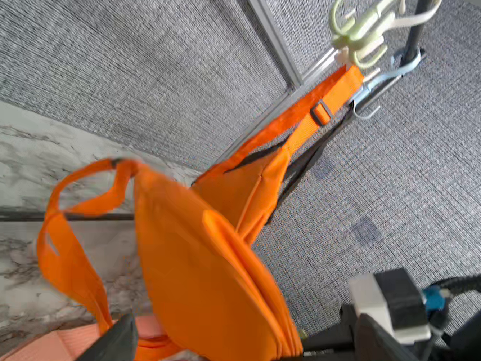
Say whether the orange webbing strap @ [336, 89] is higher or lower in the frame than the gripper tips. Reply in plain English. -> The orange webbing strap @ [336, 89] is higher in the frame.
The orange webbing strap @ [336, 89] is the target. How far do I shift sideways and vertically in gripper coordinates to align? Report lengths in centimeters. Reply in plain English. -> The in-plane displacement from the gripper axis to the orange webbing strap @ [336, 89] amounts to 11.6 cm to the right and 5.5 cm up.
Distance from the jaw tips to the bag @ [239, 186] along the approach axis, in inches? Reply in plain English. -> Counting only the direction the gripper points, the bag @ [239, 186] is ahead of the jaw tips by 8.4 in.
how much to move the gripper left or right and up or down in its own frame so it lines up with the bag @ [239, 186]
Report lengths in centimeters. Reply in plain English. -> The alignment correction needed for the bag @ [239, 186] in gripper coordinates is 0.1 cm to the left and 4.9 cm down.
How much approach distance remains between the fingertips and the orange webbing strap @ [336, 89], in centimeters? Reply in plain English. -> Ignoring sideways offset, the orange webbing strap @ [336, 89] is ahead of the fingertips along the gripper's axis by 25.3 cm.
